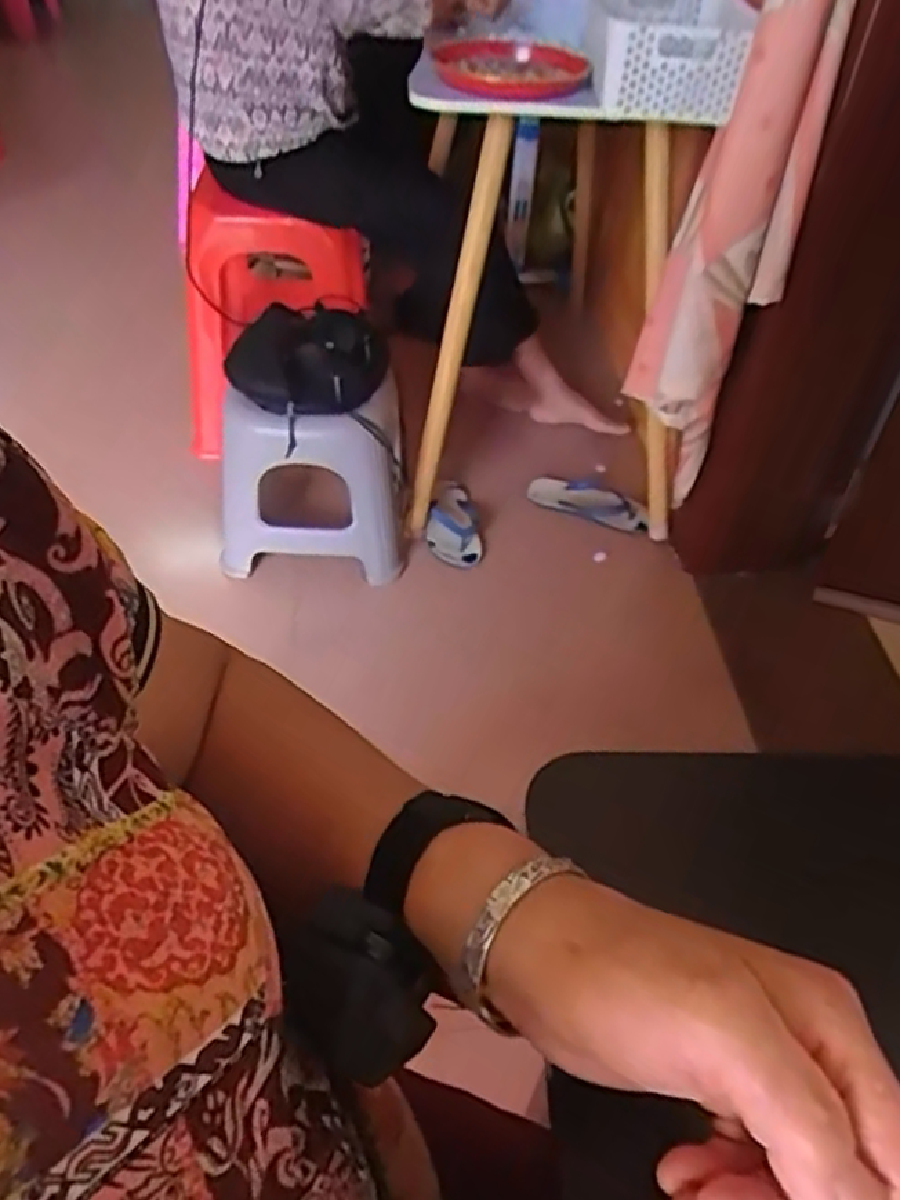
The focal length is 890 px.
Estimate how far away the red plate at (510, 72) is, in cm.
129.0
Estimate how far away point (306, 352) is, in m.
1.38
